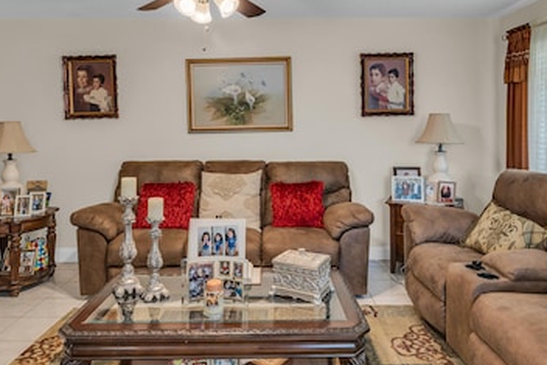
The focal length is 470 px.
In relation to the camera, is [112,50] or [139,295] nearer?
[139,295]

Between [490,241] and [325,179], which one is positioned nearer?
[490,241]

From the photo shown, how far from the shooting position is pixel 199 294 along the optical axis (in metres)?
2.50

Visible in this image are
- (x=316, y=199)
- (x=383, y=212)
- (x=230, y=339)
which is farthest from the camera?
(x=383, y=212)

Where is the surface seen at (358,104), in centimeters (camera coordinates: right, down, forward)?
(84, -78, 459)

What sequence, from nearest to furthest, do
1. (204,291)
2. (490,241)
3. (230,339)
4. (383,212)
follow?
(230,339) → (204,291) → (490,241) → (383,212)

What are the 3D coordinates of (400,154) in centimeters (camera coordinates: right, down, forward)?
(126, -29, 466)

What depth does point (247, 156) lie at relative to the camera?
4.67 meters

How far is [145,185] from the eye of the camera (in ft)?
13.5

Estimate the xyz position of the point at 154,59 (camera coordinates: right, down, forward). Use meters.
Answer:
(-1.17, -1.22, 4.52)

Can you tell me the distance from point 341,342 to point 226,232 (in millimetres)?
854

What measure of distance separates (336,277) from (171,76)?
2.74 meters

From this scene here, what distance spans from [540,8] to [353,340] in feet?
11.0

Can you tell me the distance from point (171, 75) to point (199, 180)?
112 centimetres

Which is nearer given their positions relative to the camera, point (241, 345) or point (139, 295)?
point (241, 345)

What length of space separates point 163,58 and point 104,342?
3.10 metres

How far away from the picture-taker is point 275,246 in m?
3.54

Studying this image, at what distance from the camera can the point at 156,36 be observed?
14.7 feet

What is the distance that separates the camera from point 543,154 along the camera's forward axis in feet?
12.7

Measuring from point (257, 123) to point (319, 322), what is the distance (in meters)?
2.73

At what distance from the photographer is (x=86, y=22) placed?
4473mm

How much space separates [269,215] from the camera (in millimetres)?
4133

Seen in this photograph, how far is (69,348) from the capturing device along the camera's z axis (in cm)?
211
